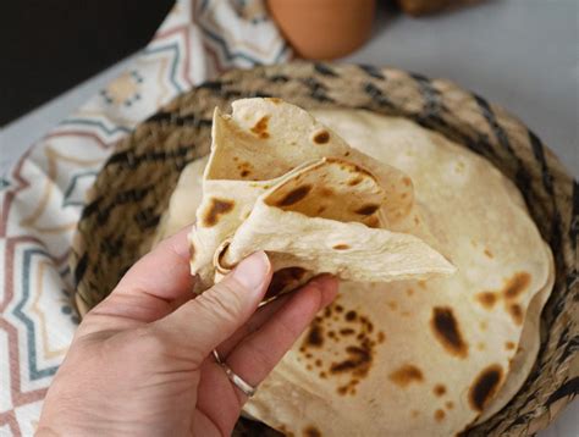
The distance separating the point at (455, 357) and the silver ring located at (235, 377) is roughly eight centimetres.
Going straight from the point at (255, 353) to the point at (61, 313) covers nine centimetres.
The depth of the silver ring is thirty-three centimetres.
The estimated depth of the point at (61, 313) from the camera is thirty-eight centimetres.
